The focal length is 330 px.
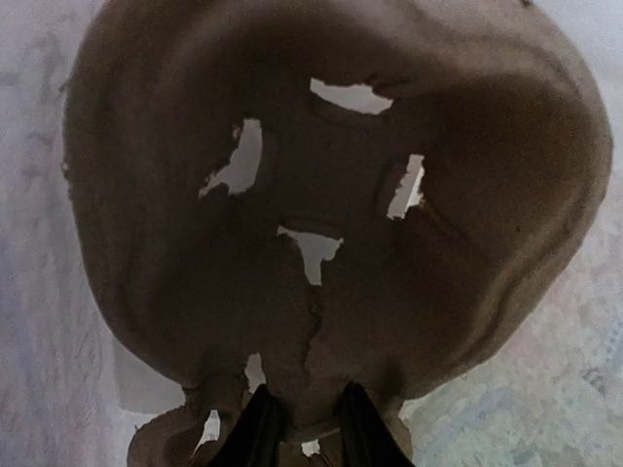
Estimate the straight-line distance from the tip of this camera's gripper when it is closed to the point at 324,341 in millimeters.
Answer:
19

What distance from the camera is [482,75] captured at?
0.282ft

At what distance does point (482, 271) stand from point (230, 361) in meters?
0.079

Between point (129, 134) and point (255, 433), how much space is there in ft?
0.291

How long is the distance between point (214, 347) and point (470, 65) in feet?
0.383

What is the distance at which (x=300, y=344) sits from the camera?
0.306ft

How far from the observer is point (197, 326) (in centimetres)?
9.6

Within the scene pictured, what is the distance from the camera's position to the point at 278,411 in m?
0.081

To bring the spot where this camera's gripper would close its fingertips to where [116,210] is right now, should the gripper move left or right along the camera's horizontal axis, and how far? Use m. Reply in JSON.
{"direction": "left", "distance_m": 0.059}

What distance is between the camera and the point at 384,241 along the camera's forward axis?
0.110m

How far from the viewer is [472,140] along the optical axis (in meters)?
0.092

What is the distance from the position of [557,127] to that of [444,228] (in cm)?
5.1

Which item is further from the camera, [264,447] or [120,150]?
[120,150]

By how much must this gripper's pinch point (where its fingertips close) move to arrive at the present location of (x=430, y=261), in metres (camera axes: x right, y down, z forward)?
(0.038, -0.042, 0.006)

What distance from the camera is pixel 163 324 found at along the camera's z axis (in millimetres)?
94

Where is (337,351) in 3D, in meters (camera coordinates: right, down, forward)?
(0.008, 0.036, 0.092)

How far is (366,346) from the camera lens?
0.094m

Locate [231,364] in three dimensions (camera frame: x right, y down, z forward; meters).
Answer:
(-0.023, 0.040, 0.091)

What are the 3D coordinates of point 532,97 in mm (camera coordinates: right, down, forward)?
(71, -42, 83)

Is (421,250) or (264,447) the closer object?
(264,447)

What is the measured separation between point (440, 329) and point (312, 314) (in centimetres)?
3.9

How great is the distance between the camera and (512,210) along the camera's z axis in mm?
86
